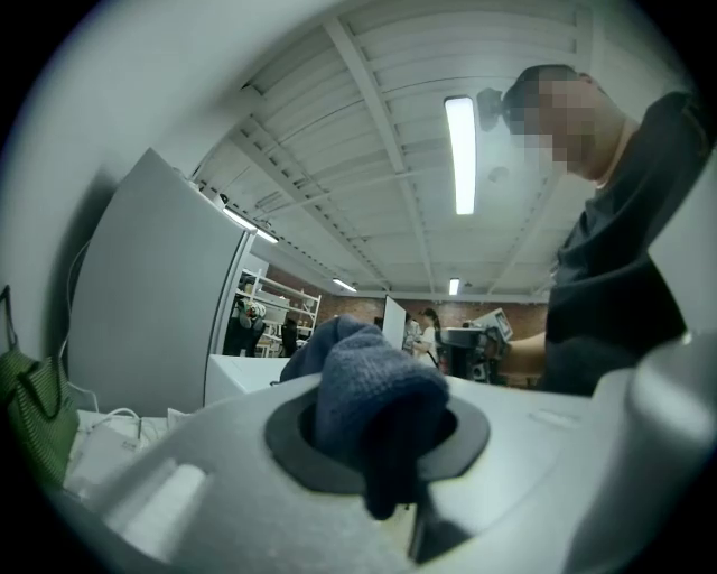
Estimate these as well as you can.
Q1. Please determine how far apart pixel (455, 284) and pixel (489, 225) are. In m, please. Roughly is fine. Return JSON.
A1. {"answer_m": 1.6}

Q2. what is distance of pixel (356, 227) to the camera
In m, please. Roughly is fine. Return JSON.
A2. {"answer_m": 2.8}

Q3. Estimate the distance that separates pixel (340, 241) and pixel (356, 227). In m, please. Roughly is fine. Return JSON.
A3. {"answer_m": 0.4}

Q4. Pixel (324, 188) is how far from the camera, in m? Roughly is fine. Return JSON.
A4. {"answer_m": 2.1}

